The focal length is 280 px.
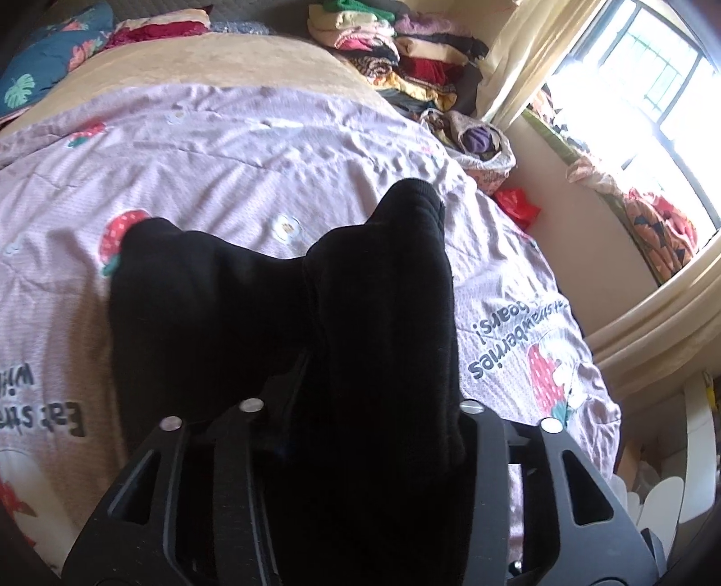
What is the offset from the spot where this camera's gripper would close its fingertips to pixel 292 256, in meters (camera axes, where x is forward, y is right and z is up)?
(0.094, -0.056, 0.060)

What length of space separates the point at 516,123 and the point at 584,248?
0.836m

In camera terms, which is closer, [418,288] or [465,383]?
[418,288]

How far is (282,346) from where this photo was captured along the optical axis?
0.157 meters

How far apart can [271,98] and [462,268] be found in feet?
1.264

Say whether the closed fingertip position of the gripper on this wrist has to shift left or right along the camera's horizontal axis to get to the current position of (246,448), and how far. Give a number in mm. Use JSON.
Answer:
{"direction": "left", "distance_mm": 29}

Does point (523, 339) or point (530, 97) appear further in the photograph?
point (530, 97)

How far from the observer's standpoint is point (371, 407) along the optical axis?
81mm

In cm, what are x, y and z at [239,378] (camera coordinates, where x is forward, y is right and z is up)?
(14.2, -6.8, -5.2)

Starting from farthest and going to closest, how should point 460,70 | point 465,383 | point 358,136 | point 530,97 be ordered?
point 460,70 > point 530,97 > point 358,136 > point 465,383

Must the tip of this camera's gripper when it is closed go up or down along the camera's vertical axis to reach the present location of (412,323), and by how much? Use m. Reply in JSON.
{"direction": "up", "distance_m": 0.023}

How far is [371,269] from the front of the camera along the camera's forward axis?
0.330ft

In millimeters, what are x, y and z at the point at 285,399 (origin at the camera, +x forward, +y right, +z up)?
(81, -24, -35)

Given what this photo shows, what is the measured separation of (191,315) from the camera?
0.144 metres

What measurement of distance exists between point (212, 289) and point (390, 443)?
13.9 cm

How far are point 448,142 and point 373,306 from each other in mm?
1336

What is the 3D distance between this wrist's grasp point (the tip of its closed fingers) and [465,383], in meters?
0.136

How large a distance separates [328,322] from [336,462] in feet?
0.164

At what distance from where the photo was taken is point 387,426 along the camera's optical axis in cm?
7.6

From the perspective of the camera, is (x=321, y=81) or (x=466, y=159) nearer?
(x=321, y=81)

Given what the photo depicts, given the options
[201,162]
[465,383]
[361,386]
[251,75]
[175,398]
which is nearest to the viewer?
[361,386]

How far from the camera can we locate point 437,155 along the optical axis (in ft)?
1.602

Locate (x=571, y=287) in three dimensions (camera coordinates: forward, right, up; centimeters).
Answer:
(120.3, 115.8, -0.1)

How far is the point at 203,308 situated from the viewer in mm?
149

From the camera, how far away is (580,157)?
3.313ft

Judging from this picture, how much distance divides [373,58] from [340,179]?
1190 mm

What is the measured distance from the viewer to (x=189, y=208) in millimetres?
210
